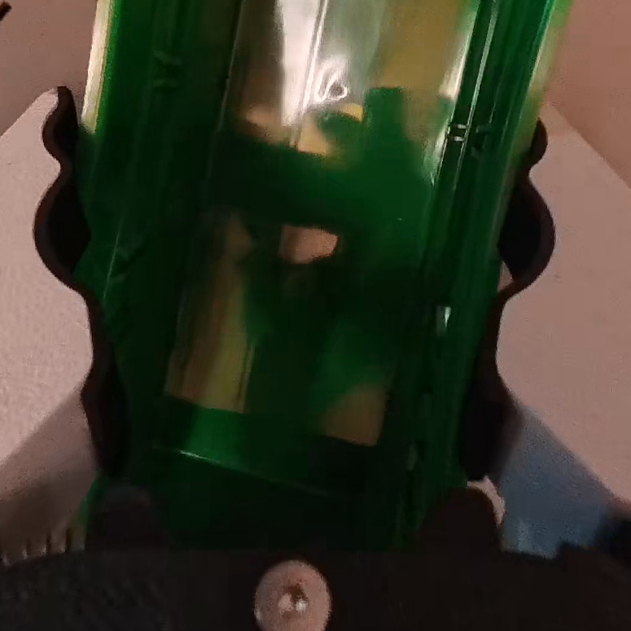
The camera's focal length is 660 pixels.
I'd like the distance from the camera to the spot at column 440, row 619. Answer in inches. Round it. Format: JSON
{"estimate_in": 2}
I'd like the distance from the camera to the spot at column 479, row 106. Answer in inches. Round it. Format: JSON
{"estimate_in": 6}
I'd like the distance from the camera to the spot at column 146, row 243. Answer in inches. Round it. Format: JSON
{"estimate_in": 7}
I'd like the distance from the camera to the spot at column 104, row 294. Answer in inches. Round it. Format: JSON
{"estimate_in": 6}
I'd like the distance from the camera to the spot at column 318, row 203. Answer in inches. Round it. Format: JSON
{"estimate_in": 8}
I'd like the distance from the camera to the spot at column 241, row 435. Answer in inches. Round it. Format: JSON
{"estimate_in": 9}
